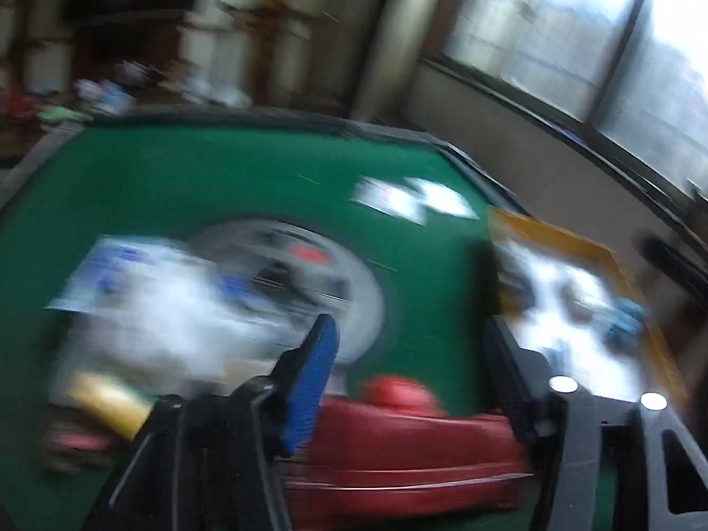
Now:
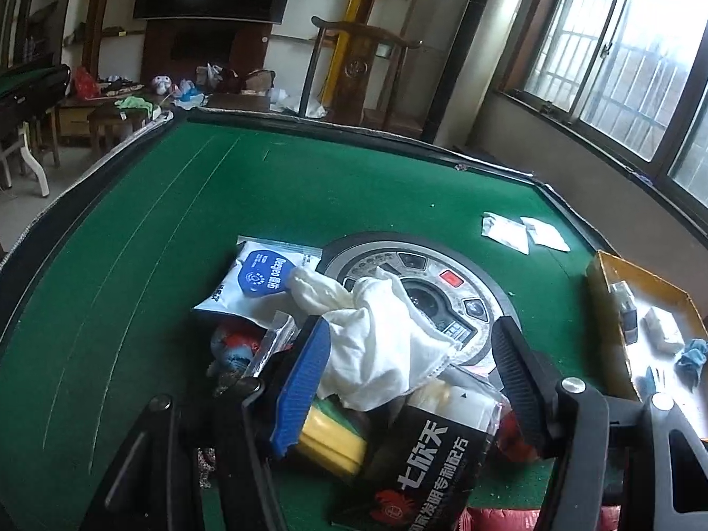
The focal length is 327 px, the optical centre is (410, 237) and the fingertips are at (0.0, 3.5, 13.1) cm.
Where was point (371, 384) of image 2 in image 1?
[172, 370]
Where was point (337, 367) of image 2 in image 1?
[131, 354]
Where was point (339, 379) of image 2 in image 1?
[134, 364]
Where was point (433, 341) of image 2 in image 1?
[250, 326]
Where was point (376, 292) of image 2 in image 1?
[182, 282]
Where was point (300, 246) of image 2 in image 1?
[158, 238]
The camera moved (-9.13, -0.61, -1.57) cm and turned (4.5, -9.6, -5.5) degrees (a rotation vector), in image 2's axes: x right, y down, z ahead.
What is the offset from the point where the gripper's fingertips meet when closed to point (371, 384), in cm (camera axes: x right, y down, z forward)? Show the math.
In image 1: (172, 370)
Lens distortion: too large to triangulate
Depth by eye: about 16.3 cm
Right of the camera: about -2.1 cm
Down from the camera: about 7.9 cm
Offset = (right, down, depth) - fingertips = (-2.1, 7.9, 16.3) - (0.0, 3.5, 13.1) = (-2.1, 4.4, 3.2) cm
Between the fingers? no
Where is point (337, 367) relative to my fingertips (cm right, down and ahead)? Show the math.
In image 1: (131, 354)
Lens distortion: too large to triangulate
Depth by eye: about 15.3 cm
Right of the camera: about -3.7 cm
Down from the camera: about 6.6 cm
Offset = (right, down, depth) - fingertips = (-3.7, 6.6, 15.3) - (0.0, 3.5, 13.1) = (-3.7, 3.1, 2.2) cm
Between the fingers? no
